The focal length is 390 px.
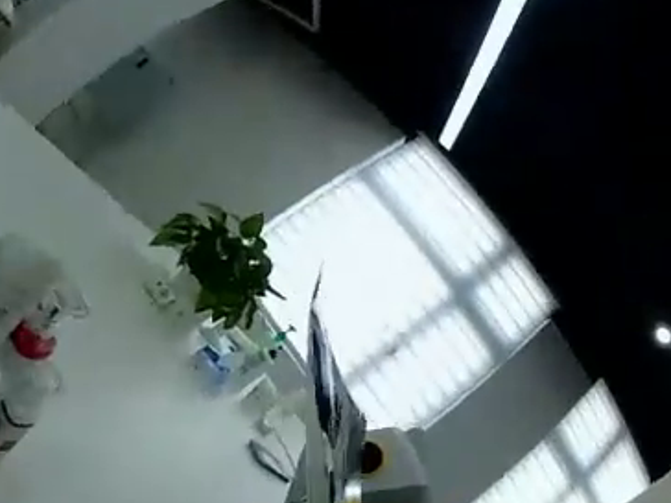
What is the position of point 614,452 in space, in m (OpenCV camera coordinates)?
(2.376, 1.508, 2.297)

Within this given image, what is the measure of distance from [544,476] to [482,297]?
56.90 inches

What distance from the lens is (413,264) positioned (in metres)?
2.609

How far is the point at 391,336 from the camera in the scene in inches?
96.67

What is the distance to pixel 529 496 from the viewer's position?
217.7cm

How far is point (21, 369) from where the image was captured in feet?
0.591

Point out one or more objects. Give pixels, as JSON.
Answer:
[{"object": "sachet", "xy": [325, 413]}]

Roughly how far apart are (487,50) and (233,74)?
6.875 feet

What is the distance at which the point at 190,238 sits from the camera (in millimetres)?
1068

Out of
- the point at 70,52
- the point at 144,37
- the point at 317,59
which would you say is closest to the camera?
the point at 70,52

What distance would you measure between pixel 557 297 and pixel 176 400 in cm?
284.5

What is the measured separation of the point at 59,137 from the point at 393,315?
316.2 cm

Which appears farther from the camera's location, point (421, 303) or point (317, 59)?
point (317, 59)

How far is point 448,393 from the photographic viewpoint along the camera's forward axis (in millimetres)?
2368

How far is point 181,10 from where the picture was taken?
2.250 metres

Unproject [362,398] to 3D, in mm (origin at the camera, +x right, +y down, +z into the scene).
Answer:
(175, 922, 2325)

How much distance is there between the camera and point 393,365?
7.872 feet

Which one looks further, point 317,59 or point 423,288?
point 317,59
